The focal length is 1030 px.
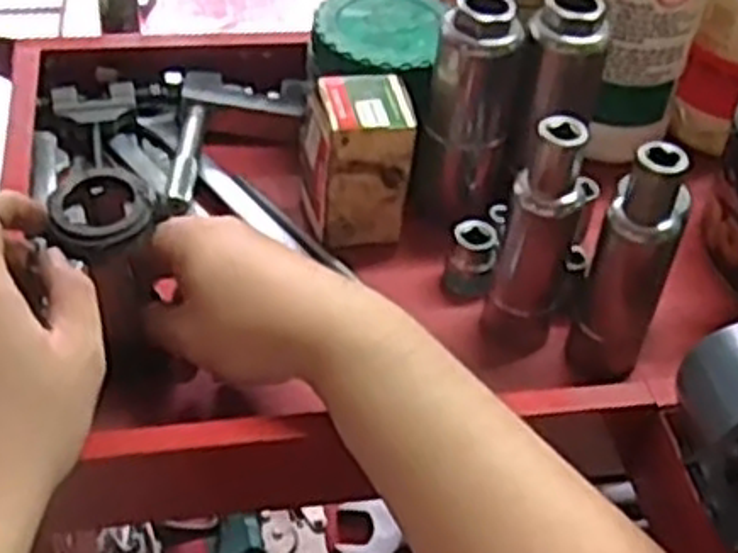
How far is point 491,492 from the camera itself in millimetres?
403

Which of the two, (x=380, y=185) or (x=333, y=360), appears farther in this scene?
(x=380, y=185)

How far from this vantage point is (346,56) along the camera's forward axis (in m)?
0.63

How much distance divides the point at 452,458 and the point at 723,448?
0.339 ft

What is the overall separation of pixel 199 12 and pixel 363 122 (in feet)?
4.41

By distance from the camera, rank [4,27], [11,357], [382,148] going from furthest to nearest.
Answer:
[4,27] > [382,148] > [11,357]

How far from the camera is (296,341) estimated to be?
1.487 feet

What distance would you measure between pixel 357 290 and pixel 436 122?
191mm

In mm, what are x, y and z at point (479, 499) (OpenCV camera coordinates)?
(43, 87, 402)

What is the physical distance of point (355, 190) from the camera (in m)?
0.61

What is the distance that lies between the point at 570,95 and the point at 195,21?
1.33 meters

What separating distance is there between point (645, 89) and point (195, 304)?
14.29 inches

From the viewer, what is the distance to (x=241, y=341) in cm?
46.4

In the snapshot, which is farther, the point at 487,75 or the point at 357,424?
the point at 487,75

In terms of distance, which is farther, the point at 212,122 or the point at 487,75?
the point at 212,122

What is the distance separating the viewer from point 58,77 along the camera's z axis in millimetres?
702

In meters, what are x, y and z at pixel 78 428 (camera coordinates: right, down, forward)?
(-0.119, 0.062, 0.423)

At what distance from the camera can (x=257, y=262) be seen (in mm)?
473

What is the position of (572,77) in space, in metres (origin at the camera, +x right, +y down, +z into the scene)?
(0.120, -0.117, 0.606)

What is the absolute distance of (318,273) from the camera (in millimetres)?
471

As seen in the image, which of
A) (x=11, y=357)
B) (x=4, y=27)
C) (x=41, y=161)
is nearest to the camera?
(x=11, y=357)

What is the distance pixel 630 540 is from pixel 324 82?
12.93 inches

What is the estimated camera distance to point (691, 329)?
0.61m
